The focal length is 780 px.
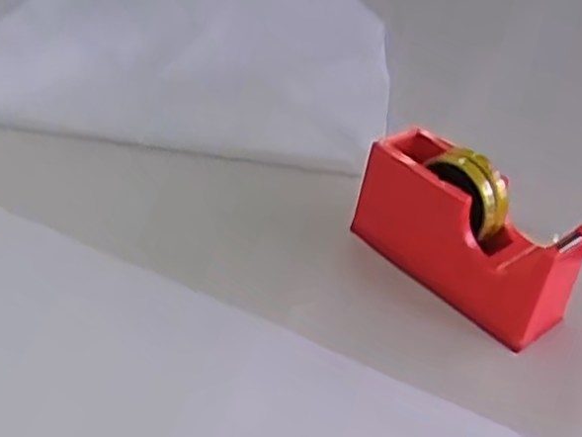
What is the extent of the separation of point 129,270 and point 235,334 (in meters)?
0.115

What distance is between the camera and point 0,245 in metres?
0.621

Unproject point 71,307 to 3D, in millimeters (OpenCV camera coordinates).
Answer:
(-161, 66, 585)

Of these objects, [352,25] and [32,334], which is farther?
[352,25]

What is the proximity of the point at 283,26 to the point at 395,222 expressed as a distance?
0.302m

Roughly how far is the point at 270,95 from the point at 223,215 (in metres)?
0.248

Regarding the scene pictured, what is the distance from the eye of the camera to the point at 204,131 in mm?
1087

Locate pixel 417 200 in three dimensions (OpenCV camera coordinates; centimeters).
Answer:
(11.5, -1.7, 70.7)

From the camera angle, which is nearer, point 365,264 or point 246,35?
point 365,264

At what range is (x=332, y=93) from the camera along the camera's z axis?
90.3cm

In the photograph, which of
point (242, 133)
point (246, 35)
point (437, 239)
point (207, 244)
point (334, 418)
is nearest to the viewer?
point (334, 418)

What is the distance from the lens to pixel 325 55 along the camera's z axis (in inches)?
34.52

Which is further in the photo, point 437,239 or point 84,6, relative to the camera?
point 84,6

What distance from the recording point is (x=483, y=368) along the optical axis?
671mm

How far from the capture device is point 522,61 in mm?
497

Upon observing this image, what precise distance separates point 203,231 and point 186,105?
353 mm

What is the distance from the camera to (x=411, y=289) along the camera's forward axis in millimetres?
730

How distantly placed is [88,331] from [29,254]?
0.085 metres

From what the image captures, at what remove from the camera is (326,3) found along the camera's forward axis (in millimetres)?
835

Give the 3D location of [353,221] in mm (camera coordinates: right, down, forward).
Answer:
(61, 3, 771)

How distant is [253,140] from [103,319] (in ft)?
1.693

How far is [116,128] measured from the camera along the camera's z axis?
3.777ft

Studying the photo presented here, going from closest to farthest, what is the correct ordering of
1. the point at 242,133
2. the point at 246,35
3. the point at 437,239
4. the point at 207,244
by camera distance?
1. the point at 437,239
2. the point at 207,244
3. the point at 246,35
4. the point at 242,133
